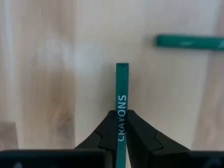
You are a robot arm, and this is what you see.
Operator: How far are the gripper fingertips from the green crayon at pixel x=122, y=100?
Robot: 17 mm
